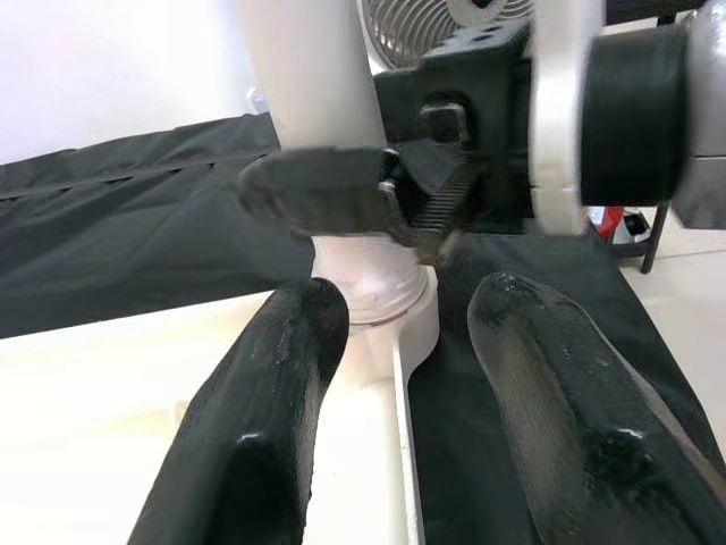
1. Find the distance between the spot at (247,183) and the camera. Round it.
roughly 15 centimeters
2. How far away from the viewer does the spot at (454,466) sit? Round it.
roughly 17 centimeters
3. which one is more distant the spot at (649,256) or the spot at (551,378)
the spot at (649,256)
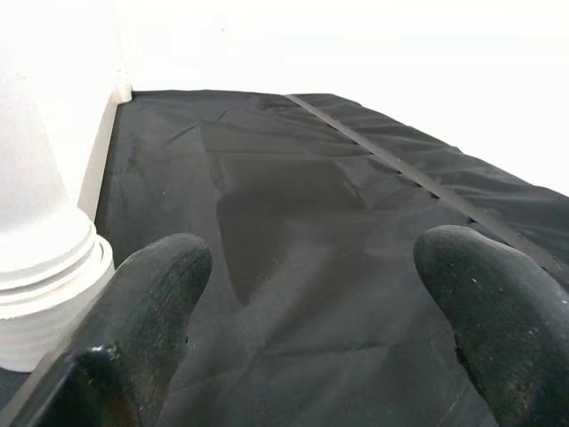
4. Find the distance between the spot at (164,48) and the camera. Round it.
roughly 57 centimeters
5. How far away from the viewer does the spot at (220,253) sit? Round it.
roughly 22 centimeters
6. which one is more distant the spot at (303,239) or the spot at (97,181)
the spot at (97,181)
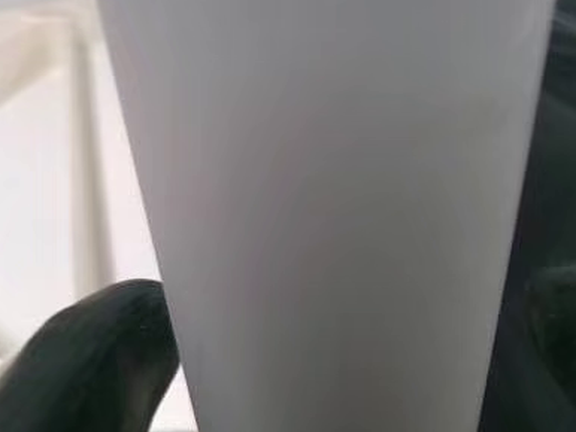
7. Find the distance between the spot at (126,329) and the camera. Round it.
roughly 7 centimeters
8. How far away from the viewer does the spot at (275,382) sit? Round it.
roughly 6 centimeters
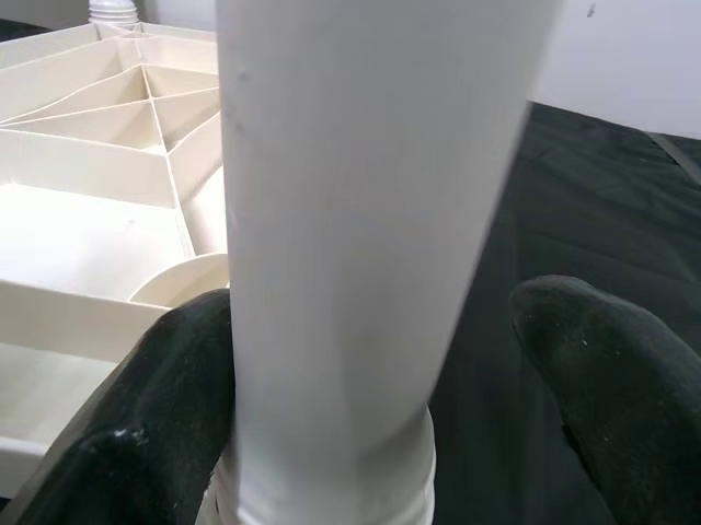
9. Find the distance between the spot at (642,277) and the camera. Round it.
roughly 26 centimeters
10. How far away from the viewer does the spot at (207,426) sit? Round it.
roughly 7 centimeters
